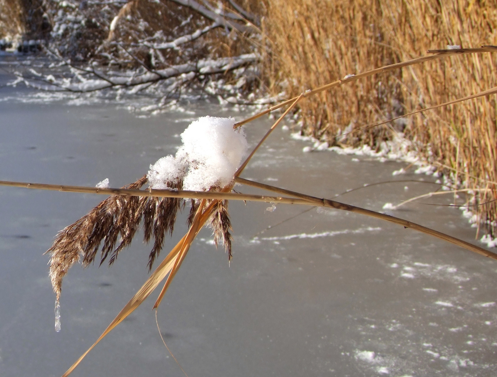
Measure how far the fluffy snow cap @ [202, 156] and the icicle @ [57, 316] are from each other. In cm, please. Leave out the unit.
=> 28.6
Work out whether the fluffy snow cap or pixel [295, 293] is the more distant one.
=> pixel [295, 293]
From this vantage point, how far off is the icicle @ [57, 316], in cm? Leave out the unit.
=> 90.8
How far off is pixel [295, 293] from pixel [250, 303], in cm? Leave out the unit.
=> 8.1
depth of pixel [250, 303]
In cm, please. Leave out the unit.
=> 116.5
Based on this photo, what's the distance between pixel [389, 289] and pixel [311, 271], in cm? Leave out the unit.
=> 14.2
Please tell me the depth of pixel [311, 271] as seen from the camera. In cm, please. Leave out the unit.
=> 126.5
